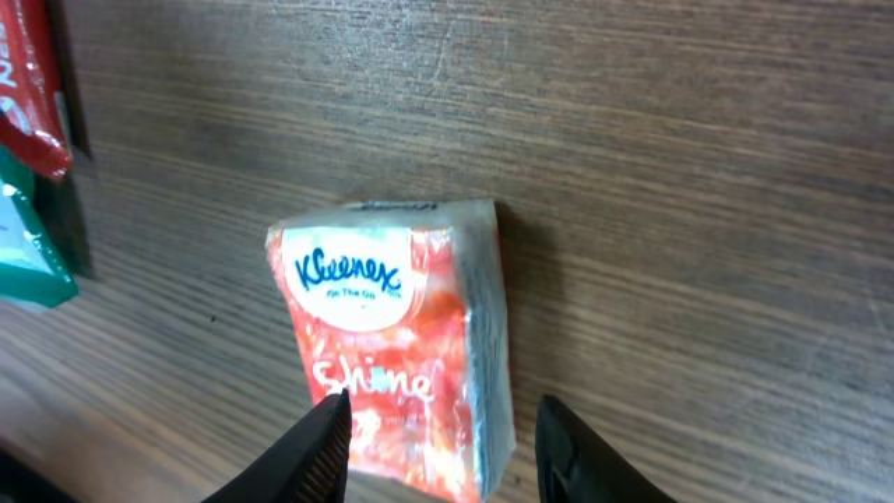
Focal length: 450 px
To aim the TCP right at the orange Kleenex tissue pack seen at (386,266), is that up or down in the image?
up
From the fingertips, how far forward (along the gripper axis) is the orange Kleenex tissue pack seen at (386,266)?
0.016 metres
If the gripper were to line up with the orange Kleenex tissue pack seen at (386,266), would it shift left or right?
left
